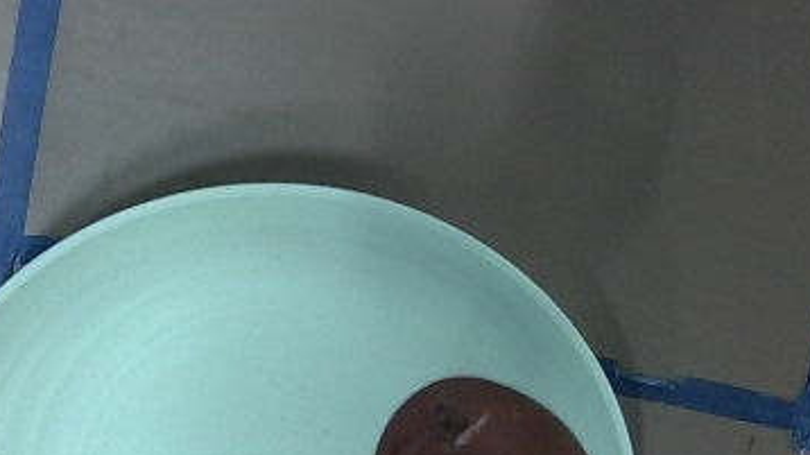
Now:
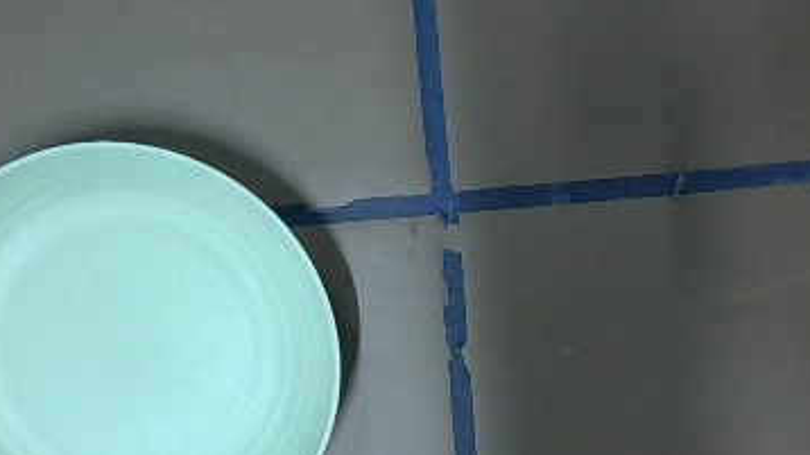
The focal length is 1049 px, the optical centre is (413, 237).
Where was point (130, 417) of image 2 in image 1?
out of view
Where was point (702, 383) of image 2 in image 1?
out of view
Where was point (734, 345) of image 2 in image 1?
out of view
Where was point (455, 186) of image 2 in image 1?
out of view
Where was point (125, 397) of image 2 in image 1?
out of view
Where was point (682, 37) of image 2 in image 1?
out of view
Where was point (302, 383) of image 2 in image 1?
out of view
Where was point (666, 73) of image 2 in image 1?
out of view
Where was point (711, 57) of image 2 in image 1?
out of view
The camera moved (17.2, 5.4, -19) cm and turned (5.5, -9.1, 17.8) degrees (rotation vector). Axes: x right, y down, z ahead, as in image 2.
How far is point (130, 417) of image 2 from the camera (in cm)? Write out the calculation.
Match in image 1: out of view, so can't triangulate
Depth by eye ≈ 49.7 cm
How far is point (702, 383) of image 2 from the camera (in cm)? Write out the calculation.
Match in image 1: out of view, so can't triangulate
Depth by eye ≈ 49.3 cm
